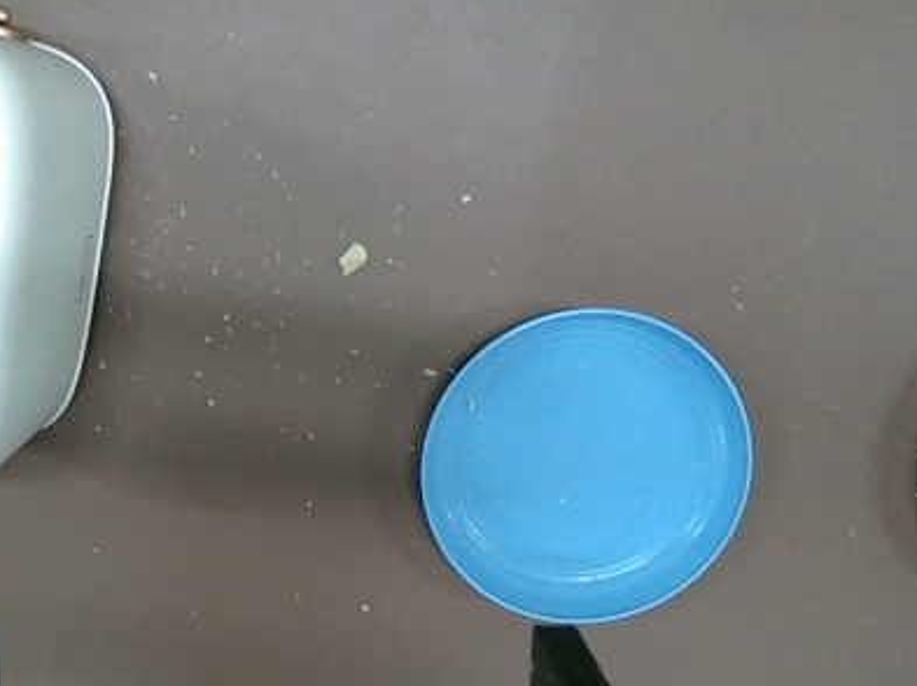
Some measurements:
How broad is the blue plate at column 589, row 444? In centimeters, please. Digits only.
19.5
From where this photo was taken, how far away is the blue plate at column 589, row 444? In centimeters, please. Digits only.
55.2
